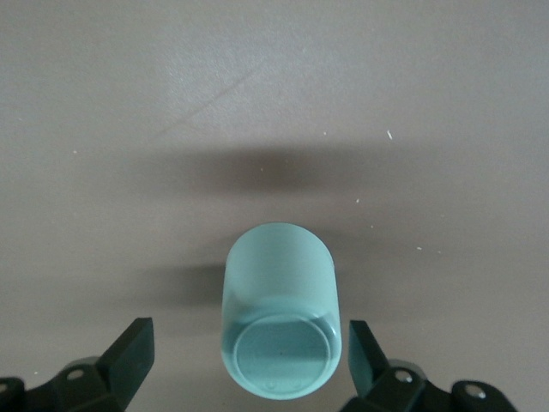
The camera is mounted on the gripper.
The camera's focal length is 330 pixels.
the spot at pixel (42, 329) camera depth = 9.5 in.
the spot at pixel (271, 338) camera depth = 5.7 in.
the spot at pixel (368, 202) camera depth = 8.5 in.
